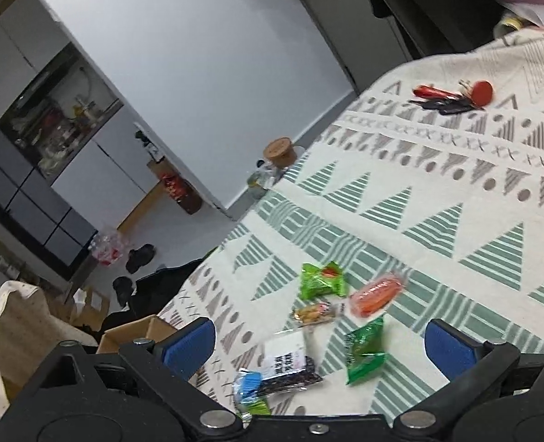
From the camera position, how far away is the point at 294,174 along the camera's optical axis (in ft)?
1.971

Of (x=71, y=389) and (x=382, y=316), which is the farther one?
(x=382, y=316)

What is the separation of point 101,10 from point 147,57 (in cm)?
30.5

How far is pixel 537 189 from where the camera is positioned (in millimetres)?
276

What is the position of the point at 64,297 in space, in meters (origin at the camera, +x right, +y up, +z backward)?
(-1.929, -0.660, -2.657)

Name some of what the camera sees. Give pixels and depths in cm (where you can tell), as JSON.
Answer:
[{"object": "black-and-white pack", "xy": [289, 362], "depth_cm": 31.9}, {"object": "green pack", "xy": [364, 351], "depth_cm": 27.3}, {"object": "box", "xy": [135, 332]}]

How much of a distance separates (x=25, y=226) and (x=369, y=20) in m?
3.108

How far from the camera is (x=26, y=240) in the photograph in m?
2.569

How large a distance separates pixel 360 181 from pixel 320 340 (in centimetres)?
24.3

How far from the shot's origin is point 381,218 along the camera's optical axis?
405mm

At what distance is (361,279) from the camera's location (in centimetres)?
37.0

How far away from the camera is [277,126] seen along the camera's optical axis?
1.571 metres

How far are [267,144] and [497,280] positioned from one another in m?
1.401

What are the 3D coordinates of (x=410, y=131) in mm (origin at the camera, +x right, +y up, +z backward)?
(208, 140, -480)

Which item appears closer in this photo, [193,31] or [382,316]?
[382,316]

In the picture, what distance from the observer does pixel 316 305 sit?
0.362 metres

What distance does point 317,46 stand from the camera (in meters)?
1.518

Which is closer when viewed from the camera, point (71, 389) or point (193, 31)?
point (71, 389)
